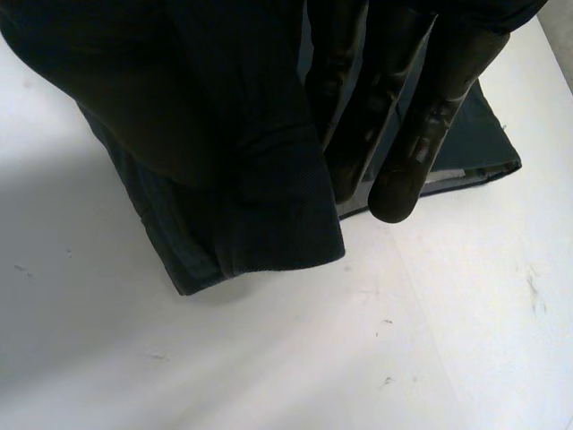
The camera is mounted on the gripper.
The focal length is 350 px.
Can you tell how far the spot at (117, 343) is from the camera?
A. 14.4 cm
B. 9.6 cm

A

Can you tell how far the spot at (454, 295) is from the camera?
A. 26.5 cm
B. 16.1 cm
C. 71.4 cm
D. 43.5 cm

A

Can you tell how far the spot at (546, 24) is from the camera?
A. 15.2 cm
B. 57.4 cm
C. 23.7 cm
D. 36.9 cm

B

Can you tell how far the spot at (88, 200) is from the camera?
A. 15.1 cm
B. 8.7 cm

A

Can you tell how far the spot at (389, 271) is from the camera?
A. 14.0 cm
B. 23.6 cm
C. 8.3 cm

B

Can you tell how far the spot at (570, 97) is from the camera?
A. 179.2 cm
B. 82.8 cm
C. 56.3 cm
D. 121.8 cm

C

